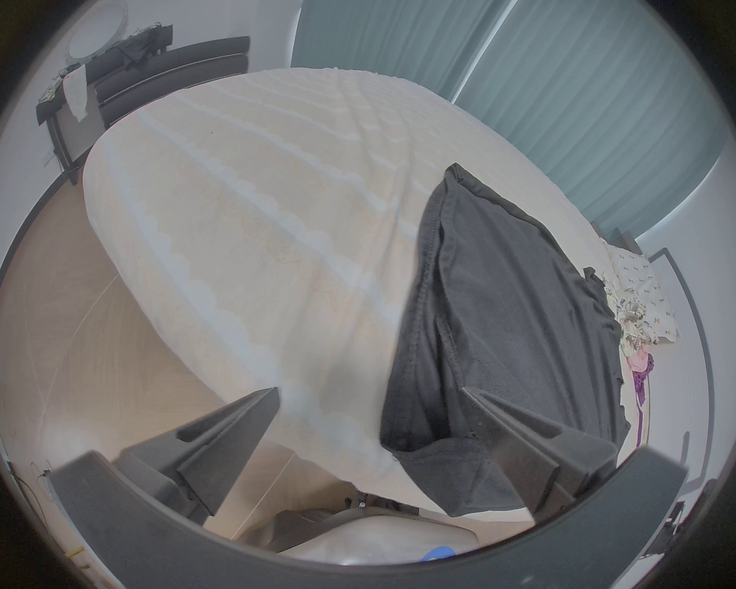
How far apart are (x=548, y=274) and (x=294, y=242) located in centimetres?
31.6

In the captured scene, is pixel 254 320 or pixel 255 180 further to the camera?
pixel 255 180

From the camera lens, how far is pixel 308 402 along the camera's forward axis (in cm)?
9.5

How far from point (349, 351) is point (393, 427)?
5.0cm

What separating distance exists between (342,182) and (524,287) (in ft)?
0.717

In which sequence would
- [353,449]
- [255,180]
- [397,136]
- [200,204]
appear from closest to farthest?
[353,449]
[200,204]
[255,180]
[397,136]

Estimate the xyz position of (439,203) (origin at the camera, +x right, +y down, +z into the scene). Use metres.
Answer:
(0.076, -0.095, 0.192)

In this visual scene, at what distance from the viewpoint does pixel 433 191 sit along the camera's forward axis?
8.23 inches

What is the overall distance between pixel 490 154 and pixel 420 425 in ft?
2.122

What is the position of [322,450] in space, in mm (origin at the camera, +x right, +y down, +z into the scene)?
(-24, 83, 88)

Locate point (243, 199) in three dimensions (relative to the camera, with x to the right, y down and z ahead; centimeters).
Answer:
(-9.6, -7.4, 13.1)

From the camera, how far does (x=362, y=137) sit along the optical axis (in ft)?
0.729

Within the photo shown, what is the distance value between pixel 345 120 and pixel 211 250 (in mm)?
272

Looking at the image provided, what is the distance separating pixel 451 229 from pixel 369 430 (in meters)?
0.175

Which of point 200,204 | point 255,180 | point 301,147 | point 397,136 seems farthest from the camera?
point 397,136

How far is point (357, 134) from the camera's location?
0.721ft

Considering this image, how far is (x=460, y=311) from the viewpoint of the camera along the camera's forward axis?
0.141 m

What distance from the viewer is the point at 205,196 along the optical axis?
122 mm

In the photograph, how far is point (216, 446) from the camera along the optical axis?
44 millimetres

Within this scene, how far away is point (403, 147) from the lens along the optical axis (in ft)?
0.789

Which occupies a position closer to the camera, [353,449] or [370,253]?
[353,449]

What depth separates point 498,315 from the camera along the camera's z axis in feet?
0.504

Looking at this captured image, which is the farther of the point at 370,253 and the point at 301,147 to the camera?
the point at 301,147
